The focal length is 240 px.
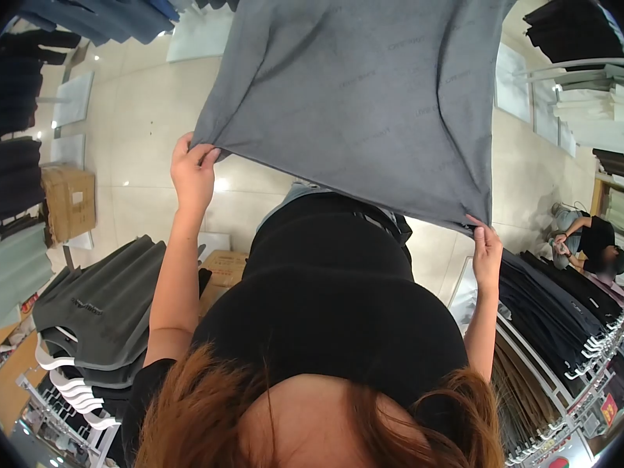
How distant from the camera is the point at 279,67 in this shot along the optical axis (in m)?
0.327

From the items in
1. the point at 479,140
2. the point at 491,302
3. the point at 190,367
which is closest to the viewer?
the point at 190,367

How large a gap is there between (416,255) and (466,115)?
105.5cm

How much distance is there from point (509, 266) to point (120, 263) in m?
1.899

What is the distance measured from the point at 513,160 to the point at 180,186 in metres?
2.014

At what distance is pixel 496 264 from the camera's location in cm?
30.4

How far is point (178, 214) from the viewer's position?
308 mm

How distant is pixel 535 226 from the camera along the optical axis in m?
1.292

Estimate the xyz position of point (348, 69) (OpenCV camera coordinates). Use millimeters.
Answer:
(61, -279, 334)

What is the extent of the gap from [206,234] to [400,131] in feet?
4.220

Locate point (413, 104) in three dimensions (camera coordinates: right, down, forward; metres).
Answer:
(0.183, -0.232, 0.358)

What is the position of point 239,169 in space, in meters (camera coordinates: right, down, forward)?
(-0.407, -0.360, 1.267)

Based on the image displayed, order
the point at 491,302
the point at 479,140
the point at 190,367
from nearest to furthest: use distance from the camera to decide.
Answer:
the point at 190,367 → the point at 491,302 → the point at 479,140

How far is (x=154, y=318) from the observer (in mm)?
279

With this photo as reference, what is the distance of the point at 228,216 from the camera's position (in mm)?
1339

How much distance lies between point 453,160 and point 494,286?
0.766ft

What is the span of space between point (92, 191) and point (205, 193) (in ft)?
5.336

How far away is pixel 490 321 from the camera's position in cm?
29.4

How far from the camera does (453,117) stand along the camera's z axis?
34.3 centimetres

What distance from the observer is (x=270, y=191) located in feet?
4.113

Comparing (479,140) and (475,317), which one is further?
(479,140)
